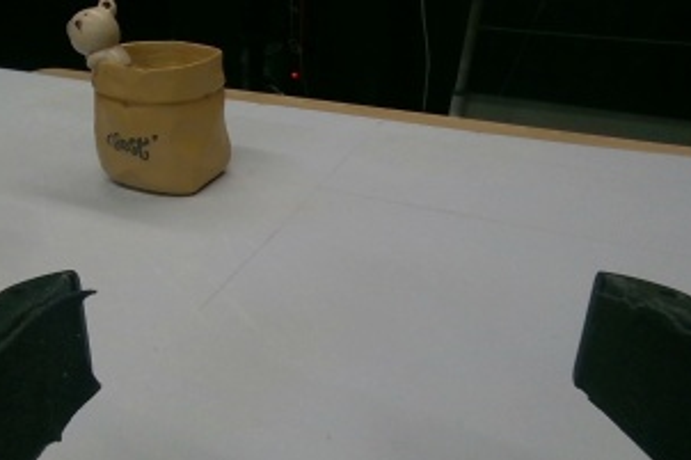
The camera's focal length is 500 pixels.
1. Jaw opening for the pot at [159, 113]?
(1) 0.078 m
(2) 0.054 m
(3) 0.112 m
(1)
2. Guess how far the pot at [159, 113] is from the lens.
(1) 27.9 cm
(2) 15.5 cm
(1)
